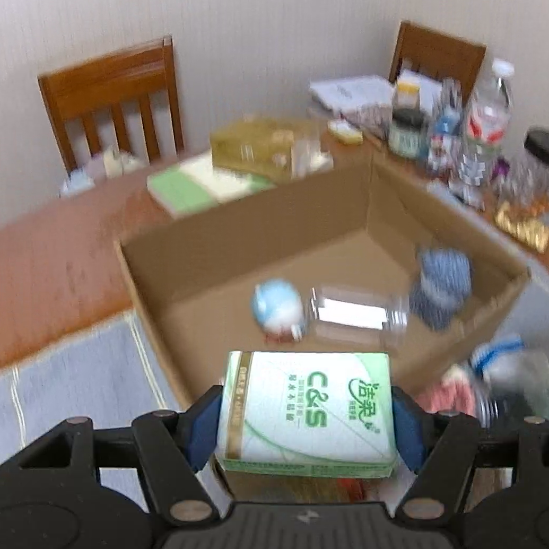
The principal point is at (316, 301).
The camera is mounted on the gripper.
Q: Assuming the axes x right, y up, z backward, what is the location of the white-and-blue round toy in cm relative to the camera?
A: [-2.6, -0.3, -35.1]
